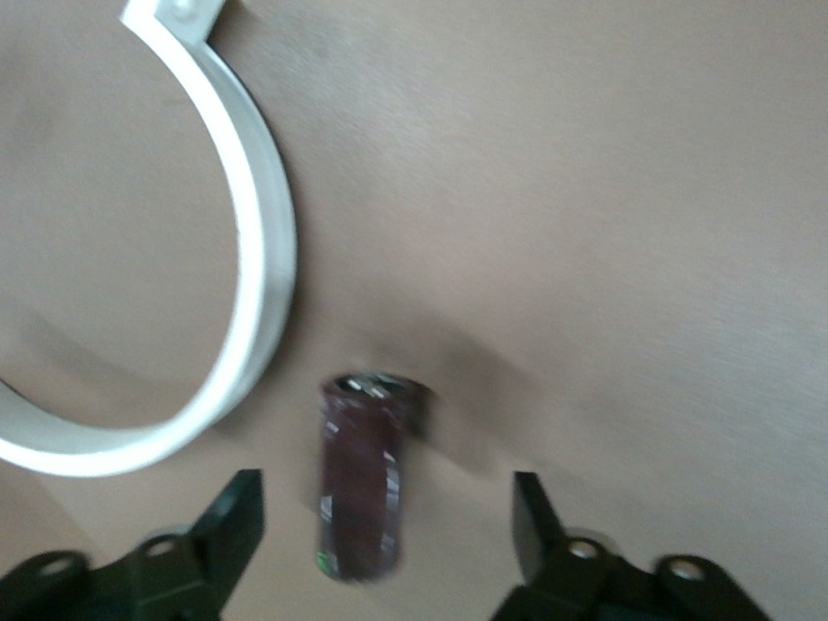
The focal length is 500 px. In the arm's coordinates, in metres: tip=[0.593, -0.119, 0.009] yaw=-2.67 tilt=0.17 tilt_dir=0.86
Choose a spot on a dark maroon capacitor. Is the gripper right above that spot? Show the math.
Dark maroon capacitor: pixel (362, 479)
Going straight down, the gripper lands at: (386, 505)
Offset right in the image ≈ -0.006 m
Offset up in the image ≈ 0.012 m
Image right, in the arm's axes = (cos(yaw), sin(yaw)) = (cos(-2.67), sin(-2.67)) = (-0.891, -0.454)
Image up, in the arm's axes = (-sin(yaw), cos(yaw)) = (0.454, -0.891)
Move = offset right · image right + offset up · image up = -0.006 · (-0.891, -0.454) + 0.012 · (0.454, -0.891) = (0.011, -0.008) m
New position = tip + move = (0.593, -0.119) + (0.011, -0.008) = (0.604, -0.127) m
Length of the move = √(0.011² + (-0.008)²) = 0.014 m
Lined up (within 0.02 m)? 0.014 < 0.02, so yes
